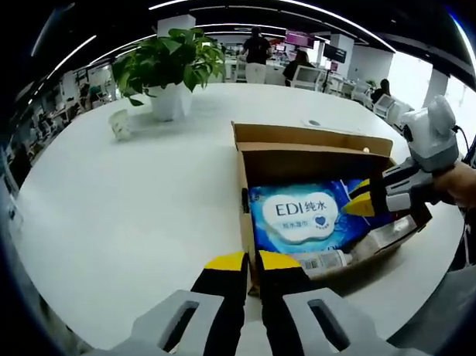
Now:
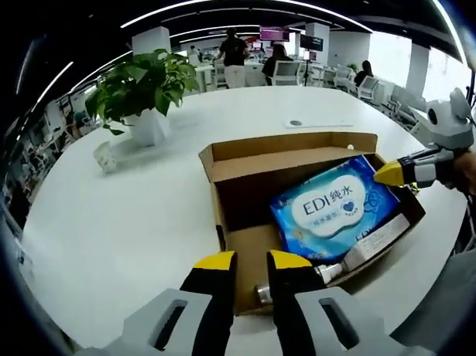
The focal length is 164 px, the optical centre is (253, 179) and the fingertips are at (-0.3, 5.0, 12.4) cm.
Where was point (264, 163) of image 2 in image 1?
[286, 147]
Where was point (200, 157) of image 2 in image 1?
[232, 126]
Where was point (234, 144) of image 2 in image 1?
[256, 128]
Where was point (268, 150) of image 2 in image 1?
[288, 140]
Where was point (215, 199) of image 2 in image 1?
[242, 166]
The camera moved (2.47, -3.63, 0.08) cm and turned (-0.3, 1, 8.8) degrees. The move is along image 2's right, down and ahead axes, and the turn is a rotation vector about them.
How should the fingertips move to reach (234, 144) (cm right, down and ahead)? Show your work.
In image 1: (256, 128)
Lens distortion: too large to triangulate
Depth by eye ≈ 33.8 cm
Right of the camera ≈ -3.9 cm
Down from the camera ≈ -7.4 cm
From the fingertips = (right, down, depth) − fingertips = (-3.9, -7.4, 33.8) − (-0.3, 5.0, 12.4) = (-3.6, -12.4, 21.4) cm
Is that point where the fingertips would close? no
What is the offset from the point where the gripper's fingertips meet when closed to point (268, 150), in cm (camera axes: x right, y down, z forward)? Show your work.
In image 1: (288, 140)
Lens distortion: too large to triangulate
Depth by eye ≈ 35.8 cm
Right of the camera ≈ 3.5 cm
Down from the camera ≈ -6.4 cm
From the fingertips = (right, down, depth) − fingertips = (3.5, -6.4, 35.8) − (-0.3, 5.0, 12.4) = (3.8, -11.4, 23.4) cm
Is that point where the fingertips would close? no
